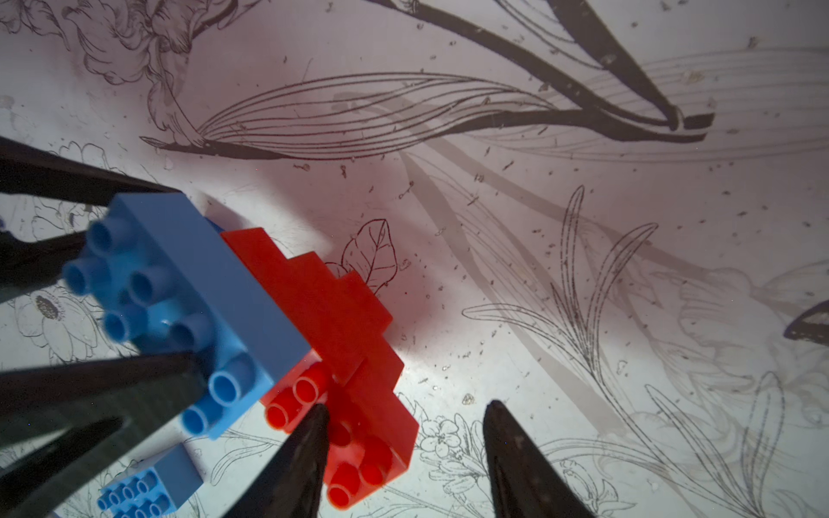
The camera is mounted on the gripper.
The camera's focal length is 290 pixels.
The square blue lego seen at (179,295) is positioned to the gripper's left.
The photo places the square blue lego seen at (179,295) at a depth of 7.7 centimeters.
